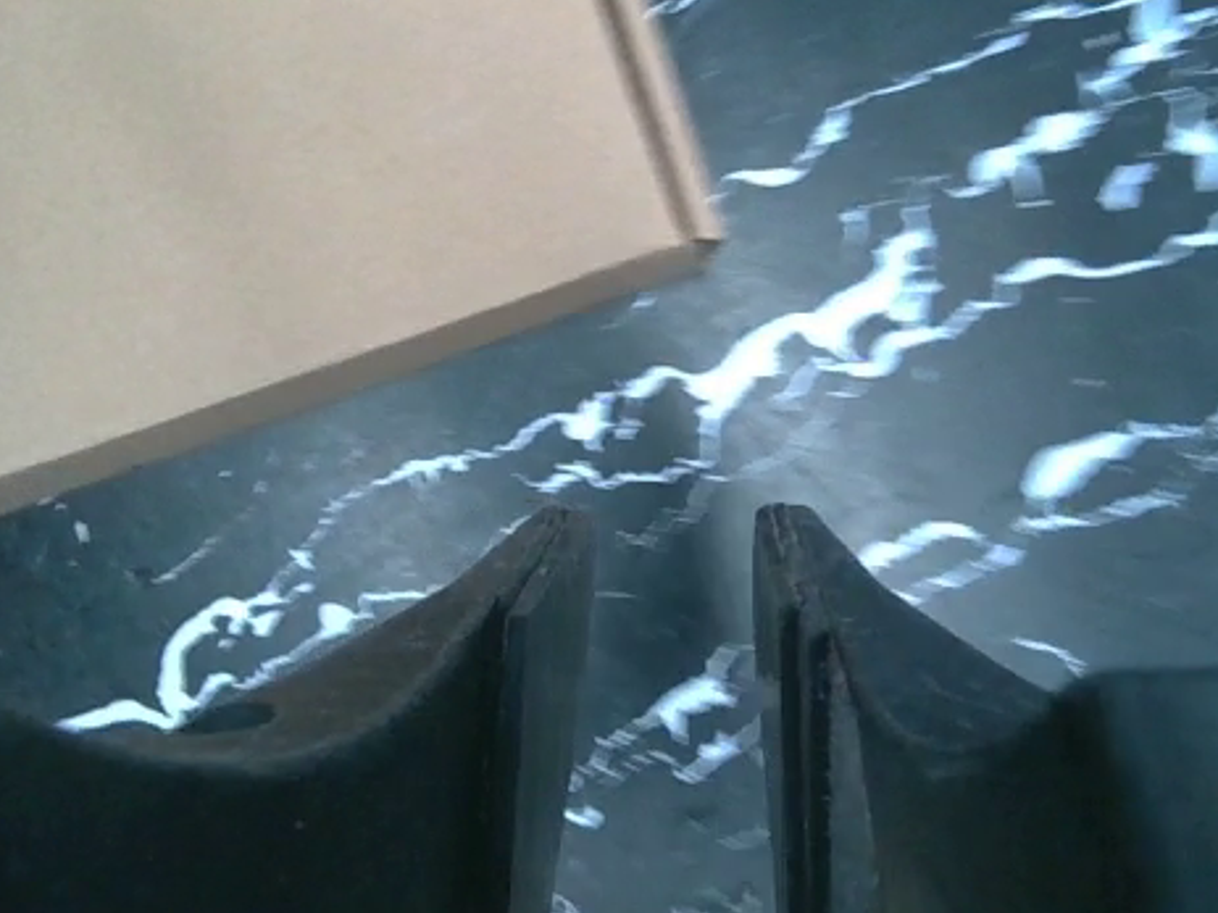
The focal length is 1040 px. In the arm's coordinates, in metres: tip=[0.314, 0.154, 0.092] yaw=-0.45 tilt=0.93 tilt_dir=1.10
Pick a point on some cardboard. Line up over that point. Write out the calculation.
Cardboard: at (280, 96)
Going straight down, the gripper lands at: (666, 501)
Gap right in the image: about -0.072 m
Gap up in the image: about 0.076 m
Image right, in the arm's axes = (cos(yaw), sin(yaw)) = (cos(-0.45), sin(-0.45)) = (0.900, -0.435)
Image up, in the arm's axes = (-sin(yaw), cos(yaw)) = (0.435, 0.900)
Move = gap right * image right + gap up * image up = -0.072 * (0.900, -0.435) + 0.076 * (0.435, 0.900) = (-0.032, 0.100) m
Goal = tip + move = (0.314, 0.154) + (-0.032, 0.100) = (0.282, 0.254) m
Length of the move = sqrt((-0.032)^2 + 0.100^2) = 0.105 m
Lined up to begin with (within 0.02 m)? 0.105 >= 0.02, so no
